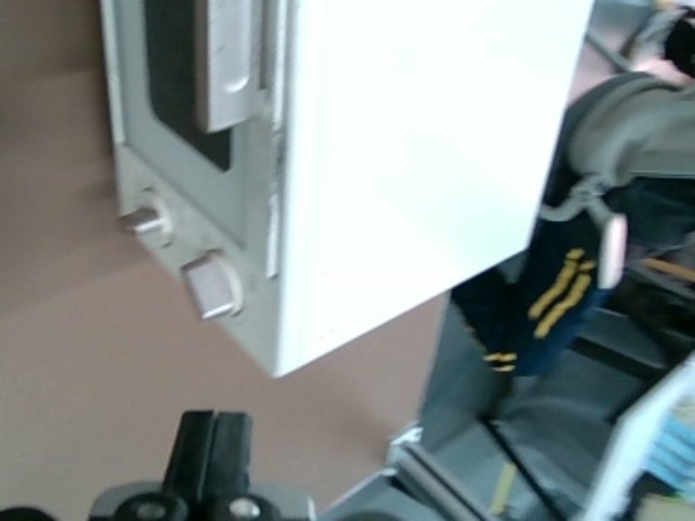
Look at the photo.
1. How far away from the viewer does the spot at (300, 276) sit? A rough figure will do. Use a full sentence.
In camera coordinates, the spot at (300, 276) has a depth of 338 mm.
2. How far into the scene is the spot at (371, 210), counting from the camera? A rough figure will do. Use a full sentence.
The z-distance from the camera to the spot at (371, 210) is 349 mm.
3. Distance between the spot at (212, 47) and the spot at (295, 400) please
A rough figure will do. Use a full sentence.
Measured point to point, the spot at (212, 47) and the spot at (295, 400) are 582 mm apart.
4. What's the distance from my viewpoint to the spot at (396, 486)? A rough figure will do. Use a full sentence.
The spot at (396, 486) has a depth from the camera of 1090 mm.
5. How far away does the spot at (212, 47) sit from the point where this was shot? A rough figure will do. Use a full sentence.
The distance from the camera to the spot at (212, 47) comes out to 258 mm.
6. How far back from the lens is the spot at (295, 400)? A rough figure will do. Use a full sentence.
The distance from the camera to the spot at (295, 400) is 794 mm.
